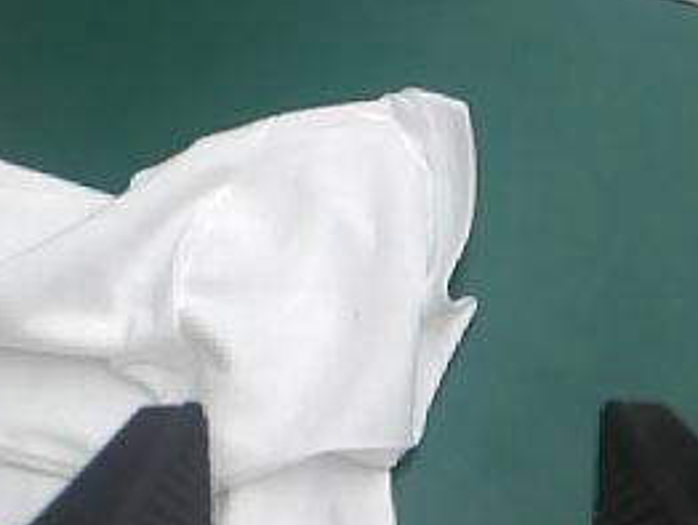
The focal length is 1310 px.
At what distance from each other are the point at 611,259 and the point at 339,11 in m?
0.20

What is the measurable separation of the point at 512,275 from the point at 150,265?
6.29 inches

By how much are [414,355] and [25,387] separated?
0.512ft

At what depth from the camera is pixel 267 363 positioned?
54.1 cm

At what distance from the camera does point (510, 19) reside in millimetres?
672

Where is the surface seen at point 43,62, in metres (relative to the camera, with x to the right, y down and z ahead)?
(-0.152, -0.100, 0.655)

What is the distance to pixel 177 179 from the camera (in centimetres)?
56.9

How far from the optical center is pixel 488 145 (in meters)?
0.63

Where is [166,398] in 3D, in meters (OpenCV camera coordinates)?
(-0.073, 0.054, 0.533)

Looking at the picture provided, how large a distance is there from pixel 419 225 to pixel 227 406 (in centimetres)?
12.1

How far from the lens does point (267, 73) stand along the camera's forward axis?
65.2 centimetres

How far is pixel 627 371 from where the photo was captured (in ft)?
1.83

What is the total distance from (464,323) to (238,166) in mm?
122

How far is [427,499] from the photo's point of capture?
0.53 m

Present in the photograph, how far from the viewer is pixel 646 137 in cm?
62.8

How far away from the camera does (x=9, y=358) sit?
528mm

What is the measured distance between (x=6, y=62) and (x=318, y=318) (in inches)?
8.84

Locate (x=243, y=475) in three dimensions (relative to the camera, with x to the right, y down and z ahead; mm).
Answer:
(-41, 82, 522)
